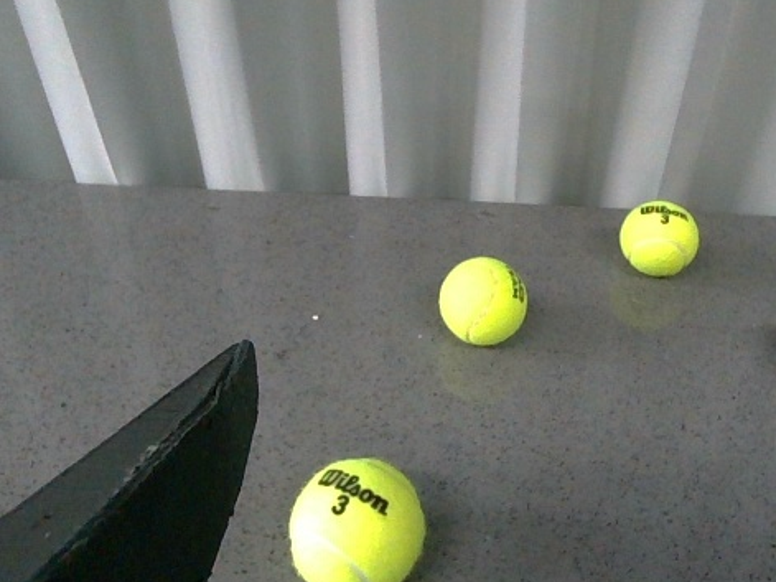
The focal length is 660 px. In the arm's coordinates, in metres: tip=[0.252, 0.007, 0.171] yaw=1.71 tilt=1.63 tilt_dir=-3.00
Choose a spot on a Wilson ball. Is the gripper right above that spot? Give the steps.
Wilson ball: at (356, 520)
Going straight down, the gripper lands: below the picture
Offset right in the picture ≈ -0.053 m
Offset up in the picture ≈ 0.138 m
Picture right, in the arm's axes = (cos(yaw), sin(yaw)) = (cos(1.71), sin(1.71)) = (-0.139, 0.990)
Picture up, in the arm's axes = (-sin(yaw), cos(yaw)) = (-0.990, -0.139)
Move = offset right × picture right + offset up × picture up = -0.053 × (-0.139, 0.990) + 0.138 × (-0.990, -0.139) = (-0.129, -0.072) m
Target = tip + move = (0.252, 0.007) + (-0.129, -0.072) = (0.123, -0.065) m
Distance to move = √((-0.129)² + (-0.072)²) = 0.148 m
Lined up (within 0.02 m)? 0.148 ≥ 0.02, so no
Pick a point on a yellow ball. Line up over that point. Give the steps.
Yellow ball: at (481, 292)
Going straight down, the gripper lands: below the picture
Offset right in the picture ≈ 0.013 m
Offset up in the picture ≈ 0.329 m
Picture right, in the arm's axes = (cos(yaw), sin(yaw)) = (cos(1.71), sin(1.71)) = (-0.139, 0.990)
Picture up, in the arm's axes = (-sin(yaw), cos(yaw)) = (-0.990, -0.139)
Move = offset right × picture right + offset up × picture up = 0.013 × (-0.139, 0.990) + 0.329 × (-0.990, -0.139) = (-0.328, -0.033) m
Target = tip + move = (0.252, 0.007) + (-0.328, -0.033) = (-0.076, -0.026) m
Distance to move = √((-0.328)² + (-0.033)²) = 0.330 m
Lined up to begin with (within 0.02 m)? 0.330 ≥ 0.02, so no
